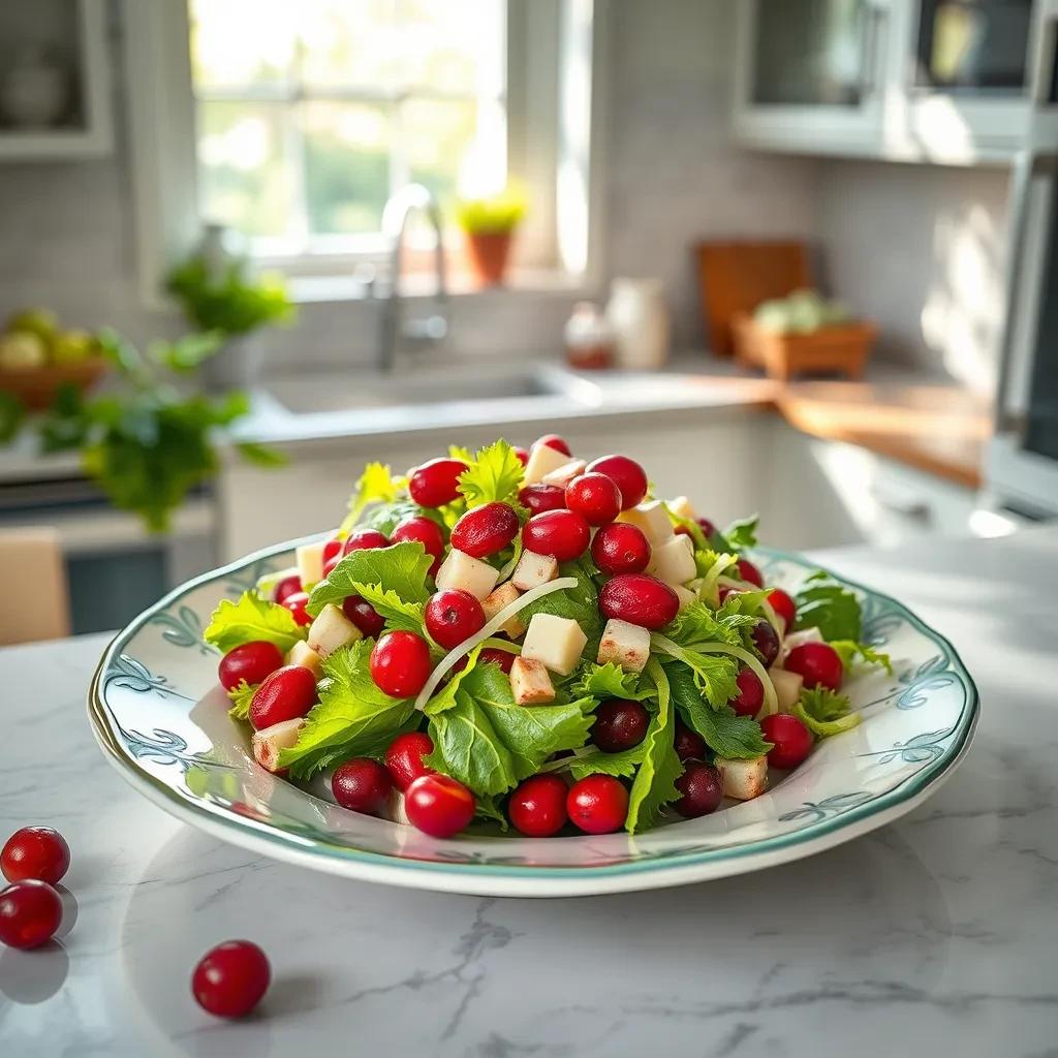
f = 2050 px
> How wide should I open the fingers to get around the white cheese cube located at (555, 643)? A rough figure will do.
around 18 millimetres
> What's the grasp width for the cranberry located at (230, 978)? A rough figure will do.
around 20 millimetres
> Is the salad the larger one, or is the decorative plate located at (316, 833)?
the decorative plate
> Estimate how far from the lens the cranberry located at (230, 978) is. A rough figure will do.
around 569 millimetres
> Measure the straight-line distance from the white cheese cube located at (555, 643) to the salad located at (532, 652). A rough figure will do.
around 8 millimetres
